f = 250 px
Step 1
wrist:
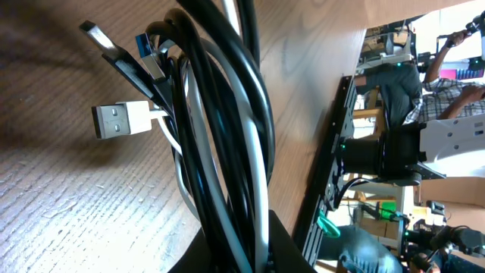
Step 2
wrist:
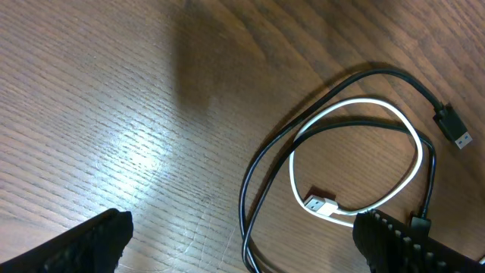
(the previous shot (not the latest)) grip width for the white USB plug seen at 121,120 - 1.7 centimeters
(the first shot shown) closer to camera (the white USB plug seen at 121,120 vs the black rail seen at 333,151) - The white USB plug
